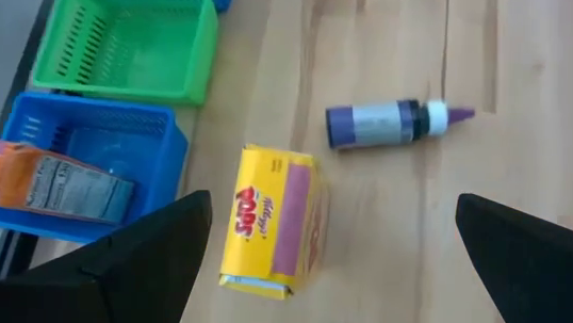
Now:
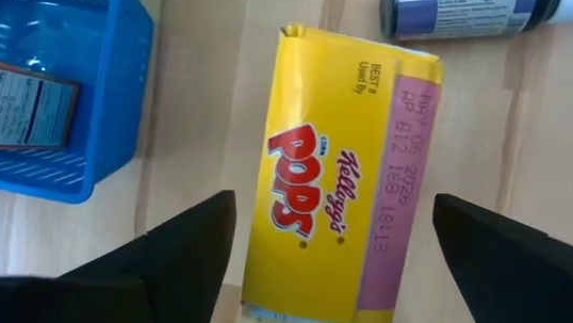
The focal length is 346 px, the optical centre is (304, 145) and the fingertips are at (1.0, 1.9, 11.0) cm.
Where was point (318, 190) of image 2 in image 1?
[255, 214]
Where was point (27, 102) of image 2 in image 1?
[107, 192]
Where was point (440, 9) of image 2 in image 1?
[357, 129]
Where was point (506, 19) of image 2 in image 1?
[399, 134]
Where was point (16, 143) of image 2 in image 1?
[98, 217]
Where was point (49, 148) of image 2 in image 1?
[113, 224]
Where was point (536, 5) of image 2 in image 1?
[414, 126]
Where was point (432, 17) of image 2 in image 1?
[353, 134]
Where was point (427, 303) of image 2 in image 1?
out of view
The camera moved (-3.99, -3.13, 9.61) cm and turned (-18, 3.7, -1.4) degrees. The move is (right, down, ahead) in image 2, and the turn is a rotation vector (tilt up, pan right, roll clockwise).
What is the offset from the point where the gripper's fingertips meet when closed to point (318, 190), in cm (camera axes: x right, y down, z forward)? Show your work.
Match in image 1: (255, 214)
Lens distortion: small
Without the rotation = (255, 214) rotated by (18, -3.7, 1.4) degrees = (232, 103)
Disparity in y = 103 - 190 = -87 px
Pixels from centre = 103 - 145 = -42 px
Depth = (focal length × move down - pixels from centre × move ahead) / disparity = (346 × (-3.13) - (-42) × 9.61) / (-87) = (-1082.98 - (-403.62)) / (-87) = -679.36 / (-87) = 7.8 cm
Right of the camera = (x - centre x) × depth / focal length = (318 - 304) × 7.8 / 346 = 0.3 cm
Down from the camera = (y - centre y) × depth / focal length = (190 - 145) × 7.8 / 346 = 1.0 cm
Offset = (right, down, depth) - fingertips = (0.3, 1.0, 7.8) - (1.0, 1.9, 11.0) = (-0.7, -0.9, -3.2) cm
Would closing now pinch that exact spot? no
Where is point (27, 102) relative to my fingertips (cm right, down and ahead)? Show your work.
Match in image 1: (107, 192)
Lens distortion: small
Without the rotation = (107, 192) rotated by (18, -3.7, 1.4) degrees = (74, 77)
Disparity in x = 74 - 27 = 47 px
Pixels from centre = 74 - 304 = -230 px
Depth = (focal length × move right - pixels from centre × move ahead) / disparity = (346 × (-3.99) - (-230) × 9.61) / 47 = (-1380.54 - (-2210.3)) / 47 = 829.76 / 47 = 17.7 cm
Right of the camera ≈ -14.4 cm
Down from the camera ≈ -2.2 cm
Offset = (right, down, depth) - fingertips = (-14.4, -2.2, 17.7) - (1.0, 1.9, 11.0) = (-15.4, -4.1, 6.7) cm
Would closing now pinch that exact spot? no
